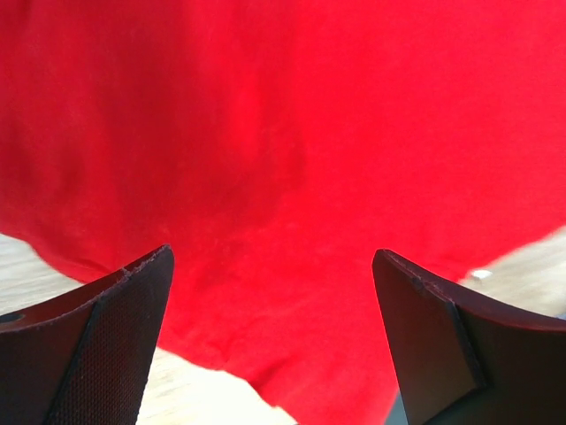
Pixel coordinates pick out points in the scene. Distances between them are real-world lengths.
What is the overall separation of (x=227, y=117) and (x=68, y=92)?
6.6 centimetres

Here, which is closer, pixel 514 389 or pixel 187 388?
pixel 514 389

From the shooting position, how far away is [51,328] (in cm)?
6.8

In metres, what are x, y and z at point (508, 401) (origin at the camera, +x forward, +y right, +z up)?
(0.067, 0.044, -0.036)

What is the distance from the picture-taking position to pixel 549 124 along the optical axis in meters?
0.24

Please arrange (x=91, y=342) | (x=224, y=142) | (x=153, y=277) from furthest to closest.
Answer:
(x=224, y=142), (x=153, y=277), (x=91, y=342)

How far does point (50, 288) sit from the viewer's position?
0.17 meters

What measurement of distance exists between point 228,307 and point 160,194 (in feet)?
0.26

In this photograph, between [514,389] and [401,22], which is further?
[401,22]

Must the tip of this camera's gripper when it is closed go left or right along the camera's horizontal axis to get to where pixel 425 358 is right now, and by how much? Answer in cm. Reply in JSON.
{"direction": "right", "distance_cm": 4.4}

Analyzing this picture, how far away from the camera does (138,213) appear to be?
0.17m

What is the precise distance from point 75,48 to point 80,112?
2.4 centimetres

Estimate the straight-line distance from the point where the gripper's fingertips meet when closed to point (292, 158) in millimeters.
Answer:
60

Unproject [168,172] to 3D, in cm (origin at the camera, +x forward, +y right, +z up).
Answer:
(16.4, -5.5, 2.0)

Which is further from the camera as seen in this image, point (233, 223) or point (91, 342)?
point (233, 223)

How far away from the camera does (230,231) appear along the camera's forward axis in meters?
0.19

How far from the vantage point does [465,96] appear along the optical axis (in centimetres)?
21.0

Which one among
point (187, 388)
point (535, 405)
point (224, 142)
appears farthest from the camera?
point (187, 388)

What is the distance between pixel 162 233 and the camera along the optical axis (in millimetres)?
175

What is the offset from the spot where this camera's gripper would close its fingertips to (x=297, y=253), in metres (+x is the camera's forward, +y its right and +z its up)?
(0.059, 0.012, -0.005)

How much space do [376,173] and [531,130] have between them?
12.9 centimetres

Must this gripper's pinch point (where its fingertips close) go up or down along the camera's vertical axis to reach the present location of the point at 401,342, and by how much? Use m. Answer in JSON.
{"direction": "down", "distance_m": 0.025}

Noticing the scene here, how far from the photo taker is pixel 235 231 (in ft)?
0.62

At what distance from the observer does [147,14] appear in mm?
138

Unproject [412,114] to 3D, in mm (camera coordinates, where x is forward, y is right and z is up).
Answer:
(201, 75, 58)

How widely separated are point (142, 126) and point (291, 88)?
72mm

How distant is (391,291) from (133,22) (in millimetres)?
145
